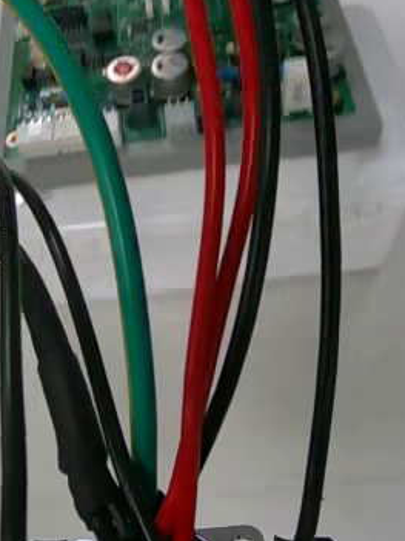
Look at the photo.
What's the distance from my viewpoint to the spot at pixel 254,379? Reply in plain English.
=> The spot at pixel 254,379 sits about 37.7 centimeters away.
depth of the spot at pixel 83,264
Reply in plain English.
=> I'd say 35.3 centimeters.
i need the depth for the spot at pixel 11,42
Reply in plain English.
=> Looks like 33.7 centimeters.
Next: the spot at pixel 362,358 or the spot at pixel 48,88, which is closer to the camera? Reply in plain English.
=> The nearer one is the spot at pixel 48,88.
Find the distance between the spot at pixel 362,358 and the spot at pixel 48,88. Reply in plain English.
=> Close to 24.3 centimeters.
Estimate how far the spot at pixel 83,264 lies from the spot at pixel 164,185 in the physical scene. Reply in plain English.
=> ~8.0 centimeters
